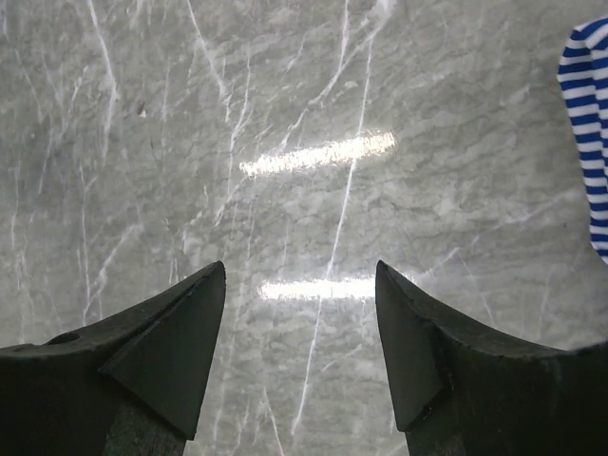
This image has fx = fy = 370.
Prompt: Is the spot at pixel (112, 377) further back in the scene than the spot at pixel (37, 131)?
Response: no

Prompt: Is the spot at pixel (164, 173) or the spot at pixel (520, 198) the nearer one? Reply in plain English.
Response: The spot at pixel (520, 198) is nearer the lens.

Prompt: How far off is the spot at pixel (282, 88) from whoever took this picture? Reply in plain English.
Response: Close to 282 millimeters.

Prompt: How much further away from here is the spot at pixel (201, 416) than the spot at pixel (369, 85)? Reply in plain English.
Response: About 127 millimeters further away.

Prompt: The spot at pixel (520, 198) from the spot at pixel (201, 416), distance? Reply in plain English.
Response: Just about 357 millimeters.

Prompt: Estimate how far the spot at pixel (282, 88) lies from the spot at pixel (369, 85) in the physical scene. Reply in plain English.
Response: Looks like 68 millimeters.

